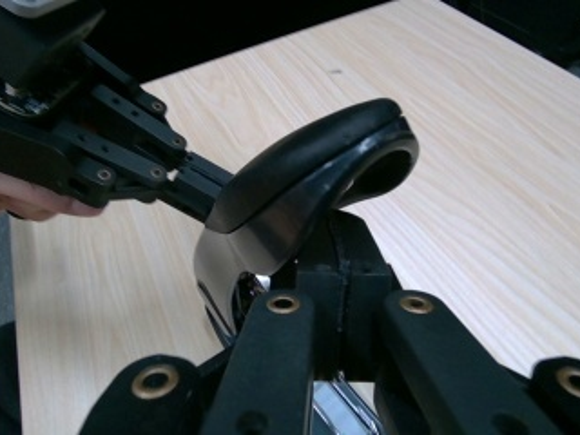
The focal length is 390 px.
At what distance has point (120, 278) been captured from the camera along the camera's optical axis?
32.1 centimetres

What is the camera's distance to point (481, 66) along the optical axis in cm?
44.9

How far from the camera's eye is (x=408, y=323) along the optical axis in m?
0.067

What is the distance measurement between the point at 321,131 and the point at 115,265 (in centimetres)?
29.4

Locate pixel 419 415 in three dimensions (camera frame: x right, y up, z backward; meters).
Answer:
(0.021, -0.033, -0.064)

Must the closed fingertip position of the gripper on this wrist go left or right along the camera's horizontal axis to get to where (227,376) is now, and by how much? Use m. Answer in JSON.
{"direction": "left", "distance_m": 0.018}

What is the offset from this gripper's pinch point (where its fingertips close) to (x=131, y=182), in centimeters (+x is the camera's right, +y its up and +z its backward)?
(-8.1, 2.5, -6.5)

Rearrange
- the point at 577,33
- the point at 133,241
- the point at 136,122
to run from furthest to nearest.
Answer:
1. the point at 577,33
2. the point at 133,241
3. the point at 136,122

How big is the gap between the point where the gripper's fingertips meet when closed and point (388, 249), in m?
0.216

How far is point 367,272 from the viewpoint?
0.081m

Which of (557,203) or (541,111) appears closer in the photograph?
(557,203)

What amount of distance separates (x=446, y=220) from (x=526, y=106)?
180 mm

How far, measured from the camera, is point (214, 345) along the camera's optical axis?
0.921 ft

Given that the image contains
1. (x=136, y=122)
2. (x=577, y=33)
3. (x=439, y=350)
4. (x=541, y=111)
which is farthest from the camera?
(x=577, y=33)

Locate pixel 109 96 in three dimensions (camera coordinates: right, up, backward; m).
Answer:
(-0.086, 0.058, -0.187)

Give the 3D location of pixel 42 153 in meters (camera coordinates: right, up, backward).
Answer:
(-0.098, 0.026, -0.155)

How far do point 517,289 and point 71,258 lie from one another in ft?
1.178

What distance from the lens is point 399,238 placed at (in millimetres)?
322

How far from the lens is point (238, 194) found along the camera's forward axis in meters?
0.094

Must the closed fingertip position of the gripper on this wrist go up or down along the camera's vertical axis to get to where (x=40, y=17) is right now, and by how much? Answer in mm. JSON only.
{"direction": "up", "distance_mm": 79}

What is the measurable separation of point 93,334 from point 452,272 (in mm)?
275

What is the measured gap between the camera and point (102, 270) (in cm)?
32.6

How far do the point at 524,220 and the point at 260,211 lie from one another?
0.306 meters

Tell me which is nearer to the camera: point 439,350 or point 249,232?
point 439,350

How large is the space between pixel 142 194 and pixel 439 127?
31.5 cm

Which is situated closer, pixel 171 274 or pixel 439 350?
pixel 439 350

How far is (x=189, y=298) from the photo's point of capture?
0.305 meters
